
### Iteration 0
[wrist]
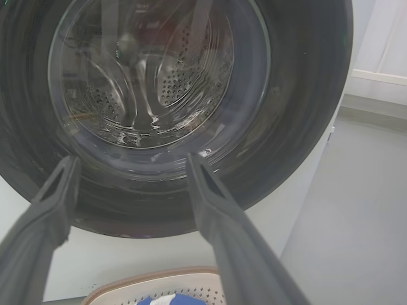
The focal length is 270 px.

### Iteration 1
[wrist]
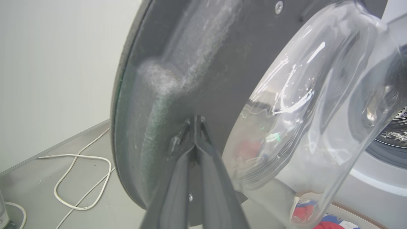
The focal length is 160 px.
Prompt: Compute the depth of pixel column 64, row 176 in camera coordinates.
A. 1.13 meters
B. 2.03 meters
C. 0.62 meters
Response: C

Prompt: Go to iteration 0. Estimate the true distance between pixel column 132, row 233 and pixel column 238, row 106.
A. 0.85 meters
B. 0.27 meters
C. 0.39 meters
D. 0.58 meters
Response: B

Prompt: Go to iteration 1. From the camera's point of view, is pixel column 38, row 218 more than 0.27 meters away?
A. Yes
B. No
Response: A

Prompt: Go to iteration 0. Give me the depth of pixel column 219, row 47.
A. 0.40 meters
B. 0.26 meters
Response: A

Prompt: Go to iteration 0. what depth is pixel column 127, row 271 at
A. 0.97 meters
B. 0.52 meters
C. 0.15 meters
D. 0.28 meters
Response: B

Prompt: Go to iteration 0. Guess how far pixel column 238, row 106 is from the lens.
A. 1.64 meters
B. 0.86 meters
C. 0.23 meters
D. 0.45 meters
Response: D

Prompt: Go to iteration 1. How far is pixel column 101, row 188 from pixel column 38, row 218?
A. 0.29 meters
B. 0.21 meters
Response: B

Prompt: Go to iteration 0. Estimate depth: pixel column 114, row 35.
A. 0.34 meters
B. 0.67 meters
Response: A

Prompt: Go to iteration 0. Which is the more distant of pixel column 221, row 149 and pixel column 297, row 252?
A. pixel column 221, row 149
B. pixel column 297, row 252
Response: B

